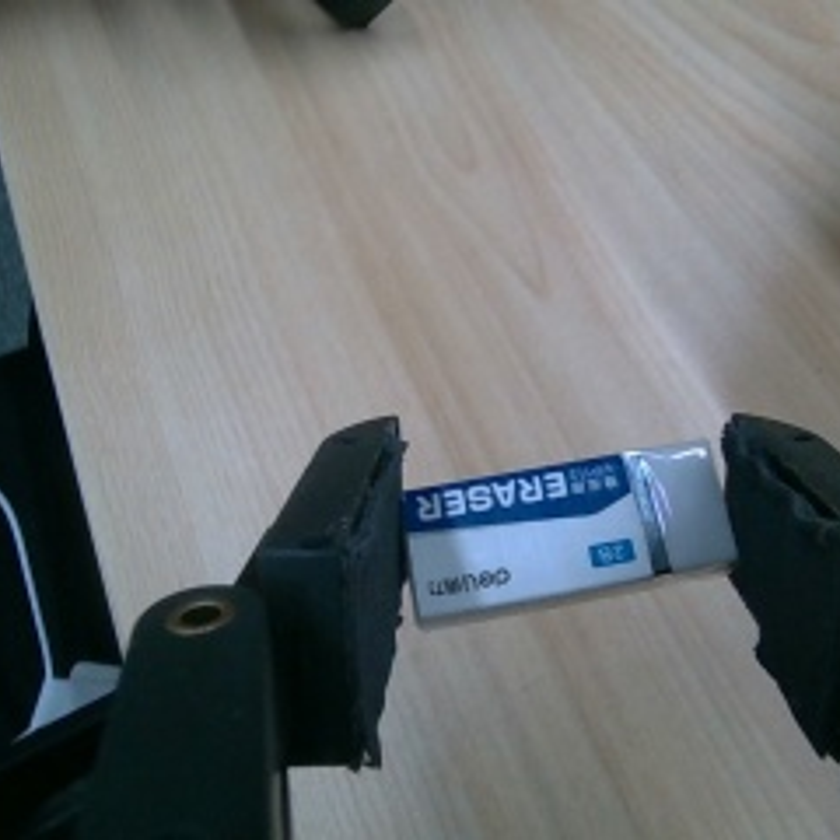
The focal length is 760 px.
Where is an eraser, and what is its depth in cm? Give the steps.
Pixel: (565, 526)
Endpoints: (407, 561), (723, 498)
Span in pixels = sqrt((723 - 407)^2 + (561 - 498)^2) = 322 px
Real span ≈ 3.8 cm
Distance from the camera = focal length * real span / span in pixels = 760 * 3.8 / 322 = 9.0 cm
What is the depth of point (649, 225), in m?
0.21
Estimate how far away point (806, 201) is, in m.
0.22
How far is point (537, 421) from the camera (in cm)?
18.7
